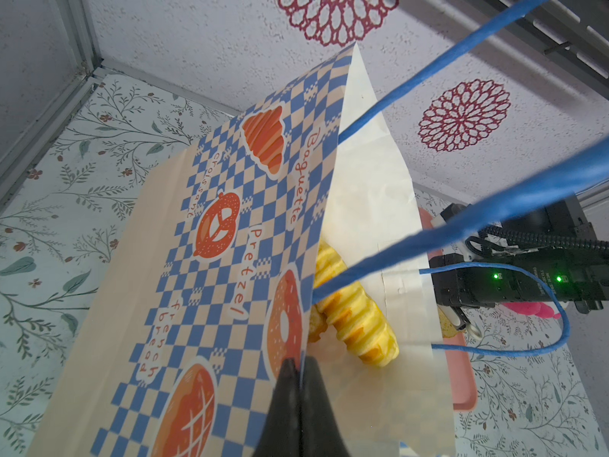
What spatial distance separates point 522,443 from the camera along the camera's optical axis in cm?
46.5

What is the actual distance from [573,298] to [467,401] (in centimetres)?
27.5

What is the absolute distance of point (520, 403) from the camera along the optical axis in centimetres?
50.3

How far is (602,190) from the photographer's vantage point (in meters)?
0.671

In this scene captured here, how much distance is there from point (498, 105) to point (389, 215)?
1.472ft

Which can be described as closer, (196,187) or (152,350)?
(152,350)

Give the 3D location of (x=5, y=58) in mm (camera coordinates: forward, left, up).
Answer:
(349, 416, 222)

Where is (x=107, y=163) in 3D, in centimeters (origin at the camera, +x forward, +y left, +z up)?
(39.4, 30.5, 9.4)

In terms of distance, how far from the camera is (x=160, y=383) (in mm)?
151

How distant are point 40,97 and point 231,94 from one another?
316 millimetres

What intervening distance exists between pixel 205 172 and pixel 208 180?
0.039 ft

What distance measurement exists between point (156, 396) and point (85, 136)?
0.423 meters

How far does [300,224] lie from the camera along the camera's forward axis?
12.2 centimetres

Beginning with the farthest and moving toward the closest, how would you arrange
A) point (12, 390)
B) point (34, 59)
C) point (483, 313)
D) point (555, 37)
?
point (483, 313) → point (34, 59) → point (555, 37) → point (12, 390)

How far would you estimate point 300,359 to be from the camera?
87 millimetres

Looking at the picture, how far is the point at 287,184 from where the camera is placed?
15.1 cm

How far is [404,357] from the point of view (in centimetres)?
25.7

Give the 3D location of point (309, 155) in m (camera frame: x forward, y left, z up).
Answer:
(0.140, -0.002, 0.038)

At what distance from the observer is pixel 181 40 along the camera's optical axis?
464 mm

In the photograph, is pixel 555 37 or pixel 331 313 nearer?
pixel 331 313

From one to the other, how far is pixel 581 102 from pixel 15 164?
38.51 inches

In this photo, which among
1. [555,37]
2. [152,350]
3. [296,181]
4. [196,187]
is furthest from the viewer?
[555,37]

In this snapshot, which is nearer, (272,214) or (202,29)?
(272,214)
